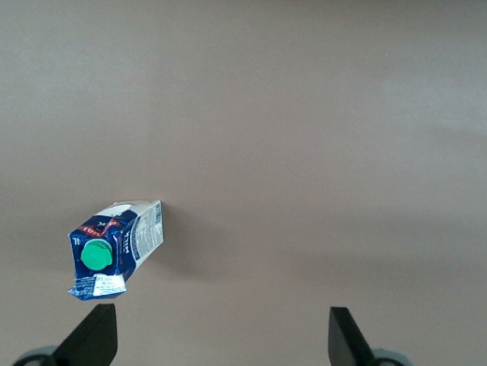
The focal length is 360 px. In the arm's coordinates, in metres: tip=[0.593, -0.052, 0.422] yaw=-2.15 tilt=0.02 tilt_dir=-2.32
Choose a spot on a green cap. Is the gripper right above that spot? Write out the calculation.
Green cap: at (96, 253)
Where the gripper would land: (235, 189)
Gap right in the image ≈ -0.149 m
Gap up in the image ≈ -0.041 m
Image right, in the arm's axes = (cos(yaw), sin(yaw)) = (cos(-2.15), sin(-2.15)) = (-0.547, -0.837)
Image up, in the arm's axes = (-sin(yaw), cos(yaw)) = (0.837, -0.547)
Move = gap right × image right + gap up × image up = -0.149 × (-0.547, -0.837) + (-0.041) × (0.837, -0.547) = (0.047, 0.147) m
Goal = tip + move = (0.593, -0.052) + (0.047, 0.147) = (0.640, 0.095) m
Distance to move = √(0.047² + 0.147²) = 0.154 m
Lined up (within 0.02 m)? 0.154 ≥ 0.02, so no
